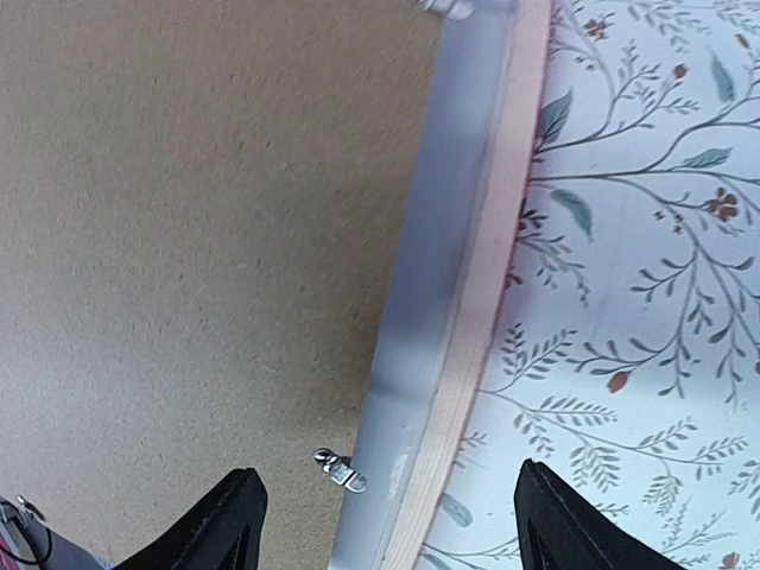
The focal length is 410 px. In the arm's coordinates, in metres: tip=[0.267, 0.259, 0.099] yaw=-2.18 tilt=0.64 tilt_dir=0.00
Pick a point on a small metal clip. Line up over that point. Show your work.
Small metal clip: at (328, 460)
Spot straight below the gripper: (455, 418)
Offset right in the picture ≈ -0.041 m
Offset up in the picture ≈ -0.011 m
Picture right, in the arm's axes = (cos(yaw), sin(yaw)) = (cos(-2.18), sin(-2.18)) = (-0.572, -0.820)
Picture up, in the arm's axes = (-sin(yaw), cos(yaw)) = (0.820, -0.572)
Move = offset right × picture right + offset up × picture up = -0.041 × (-0.572, -0.820) + (-0.011) × (0.820, -0.572) = (0.014, 0.040) m
Target = tip + move = (0.267, 0.259) + (0.014, 0.040) = (0.281, 0.299) m
Distance to move = √(0.014² + 0.040²) = 0.042 m
Already lined up (within 0.02 m)? 0.042 ≥ 0.02, so no
